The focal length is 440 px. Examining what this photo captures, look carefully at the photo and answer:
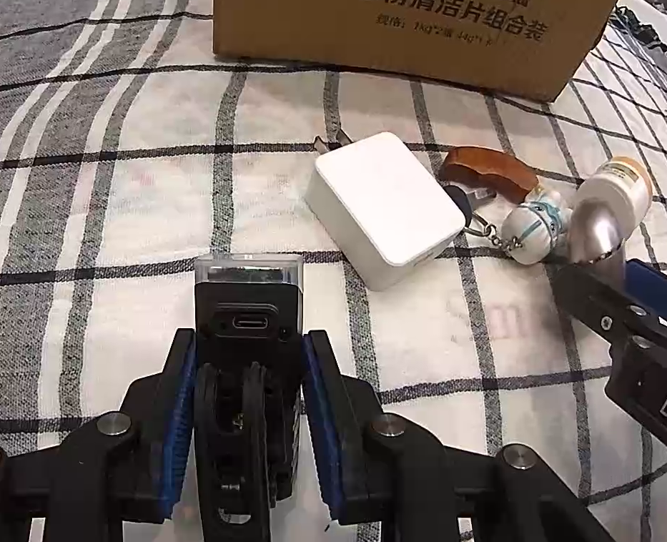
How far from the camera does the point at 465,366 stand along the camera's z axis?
0.167 meters

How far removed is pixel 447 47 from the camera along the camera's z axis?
21.7 cm

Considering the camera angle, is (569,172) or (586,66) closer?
(569,172)

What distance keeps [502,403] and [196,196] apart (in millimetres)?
151

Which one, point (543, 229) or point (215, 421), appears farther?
point (543, 229)

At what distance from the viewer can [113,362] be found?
134 millimetres

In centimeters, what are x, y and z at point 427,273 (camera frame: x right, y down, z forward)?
(3.9, 0.1, 18.2)

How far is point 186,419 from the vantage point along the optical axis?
0.089 meters

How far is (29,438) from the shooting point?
0.114 metres

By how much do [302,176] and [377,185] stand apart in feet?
0.125

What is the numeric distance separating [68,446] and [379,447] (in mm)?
57

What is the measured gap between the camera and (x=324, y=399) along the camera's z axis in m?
0.093

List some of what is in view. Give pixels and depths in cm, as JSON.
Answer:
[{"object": "small figurine", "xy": [533, 221], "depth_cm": 17.9}, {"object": "white jar", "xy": [613, 190], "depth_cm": 19.3}, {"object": "white charger", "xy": [384, 207], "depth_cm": 16.3}]

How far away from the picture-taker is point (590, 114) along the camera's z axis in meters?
0.285

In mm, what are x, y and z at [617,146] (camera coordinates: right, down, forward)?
(222, -86, 276)

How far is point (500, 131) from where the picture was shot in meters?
0.240

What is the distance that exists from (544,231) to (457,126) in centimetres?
8.5

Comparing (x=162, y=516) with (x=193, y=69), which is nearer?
(x=162, y=516)
